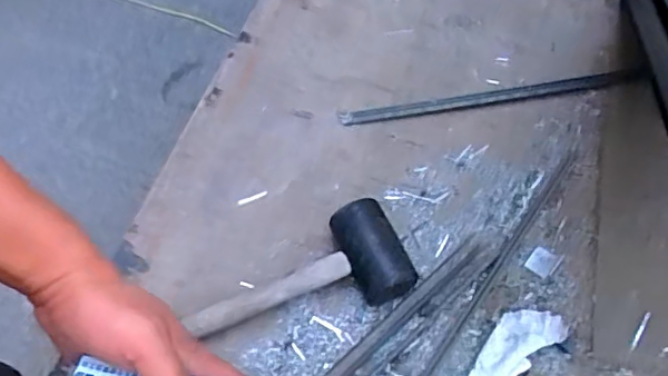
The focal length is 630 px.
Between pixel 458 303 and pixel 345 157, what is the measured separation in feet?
0.671

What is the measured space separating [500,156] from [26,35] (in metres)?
1.486

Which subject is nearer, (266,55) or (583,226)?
(583,226)

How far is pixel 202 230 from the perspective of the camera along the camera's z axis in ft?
2.207

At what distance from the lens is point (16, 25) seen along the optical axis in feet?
5.719

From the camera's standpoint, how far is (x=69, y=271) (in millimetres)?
394

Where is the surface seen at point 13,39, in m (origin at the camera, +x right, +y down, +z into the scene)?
(-0.871, -0.404, 1.725)

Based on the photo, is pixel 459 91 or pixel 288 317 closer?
pixel 288 317

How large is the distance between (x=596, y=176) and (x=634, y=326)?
178 mm

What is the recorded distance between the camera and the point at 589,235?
700mm

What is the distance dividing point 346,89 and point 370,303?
26.3 centimetres

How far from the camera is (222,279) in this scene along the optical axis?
653 millimetres

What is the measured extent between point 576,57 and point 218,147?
0.454 metres

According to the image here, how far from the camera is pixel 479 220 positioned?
0.702m

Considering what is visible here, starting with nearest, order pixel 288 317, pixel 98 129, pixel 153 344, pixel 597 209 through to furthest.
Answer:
pixel 153 344 < pixel 288 317 < pixel 597 209 < pixel 98 129

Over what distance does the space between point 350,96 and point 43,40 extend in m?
1.278

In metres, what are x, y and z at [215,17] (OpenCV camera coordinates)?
(-0.327, -0.472, 1.751)

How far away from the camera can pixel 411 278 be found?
615 mm

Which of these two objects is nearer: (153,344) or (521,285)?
(153,344)

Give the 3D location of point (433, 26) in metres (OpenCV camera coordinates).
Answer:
(0.127, -0.206, 0.807)

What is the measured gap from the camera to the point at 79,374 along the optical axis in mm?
411

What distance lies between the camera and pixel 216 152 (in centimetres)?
71.1

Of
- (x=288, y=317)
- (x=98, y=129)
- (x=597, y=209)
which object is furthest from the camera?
(x=98, y=129)
